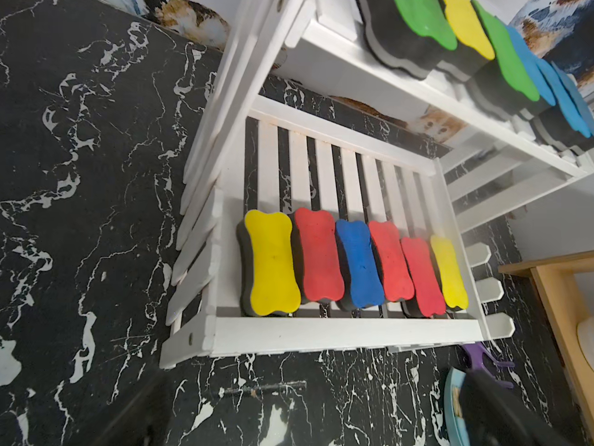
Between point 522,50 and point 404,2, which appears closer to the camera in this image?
point 404,2

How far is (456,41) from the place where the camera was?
0.437 feet

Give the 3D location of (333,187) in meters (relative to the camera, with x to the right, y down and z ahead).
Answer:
(0.036, -0.033, 0.296)

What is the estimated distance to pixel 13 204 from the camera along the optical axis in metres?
0.294

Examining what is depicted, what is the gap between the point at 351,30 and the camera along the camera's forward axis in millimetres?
133

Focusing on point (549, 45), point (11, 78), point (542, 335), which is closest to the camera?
point (11, 78)

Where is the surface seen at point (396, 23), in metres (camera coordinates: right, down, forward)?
(0.041, -0.077, 0.122)

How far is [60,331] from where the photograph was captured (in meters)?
0.275

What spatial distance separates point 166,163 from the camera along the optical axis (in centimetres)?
37.5

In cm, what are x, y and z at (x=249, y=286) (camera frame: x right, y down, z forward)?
(-3.0, 3.9, 20.8)

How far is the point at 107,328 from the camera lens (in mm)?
291

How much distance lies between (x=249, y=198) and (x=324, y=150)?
0.098 meters

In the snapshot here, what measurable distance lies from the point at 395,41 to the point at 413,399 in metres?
0.424

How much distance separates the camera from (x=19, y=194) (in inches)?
11.77

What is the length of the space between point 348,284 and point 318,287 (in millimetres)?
28

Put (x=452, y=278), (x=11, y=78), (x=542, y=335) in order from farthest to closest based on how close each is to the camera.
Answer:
(x=542, y=335), (x=11, y=78), (x=452, y=278)

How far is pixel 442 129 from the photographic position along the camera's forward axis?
2.296 feet

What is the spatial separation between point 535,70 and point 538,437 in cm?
22.1

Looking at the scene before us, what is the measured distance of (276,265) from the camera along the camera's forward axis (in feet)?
0.719

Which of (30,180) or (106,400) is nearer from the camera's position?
(106,400)

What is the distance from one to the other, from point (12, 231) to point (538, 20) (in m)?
0.759

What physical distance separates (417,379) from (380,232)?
0.851 feet

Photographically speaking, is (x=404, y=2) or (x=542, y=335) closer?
(x=404, y=2)
